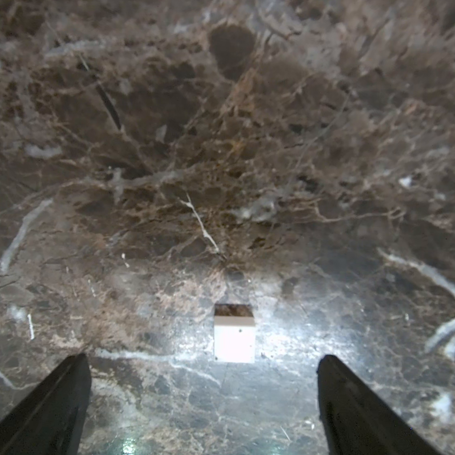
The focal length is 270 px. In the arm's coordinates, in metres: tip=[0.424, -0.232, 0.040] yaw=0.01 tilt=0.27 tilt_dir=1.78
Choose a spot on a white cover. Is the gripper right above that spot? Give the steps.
White cover: pixel (234, 337)
Spot straight below the gripper: (204, 324)
Gap right in the picture ≈ 0.013 m
Gap up in the picture ≈ -0.001 m
Picture right, in the arm's axes = (cos(yaw), sin(yaw)) = (cos(0.01), sin(0.01)) = (1.000, 0.010)
Picture up, in the arm's axes = (-sin(yaw), cos(yaw)) = (-0.010, 1.000)
Move = gap right × picture right + gap up × picture up = 0.013 × (1.000, 0.010) + (-0.001) × (-0.010, 1.000) = (0.013, -0.001) m
Goal = tip + move = (0.424, -0.232) + (0.013, -0.001) = (0.437, -0.233) m
Distance to move = √(0.013² + (-0.001)²) = 0.013 m
Lined up (within 0.02 m)? 0.013 < 0.02, so yes
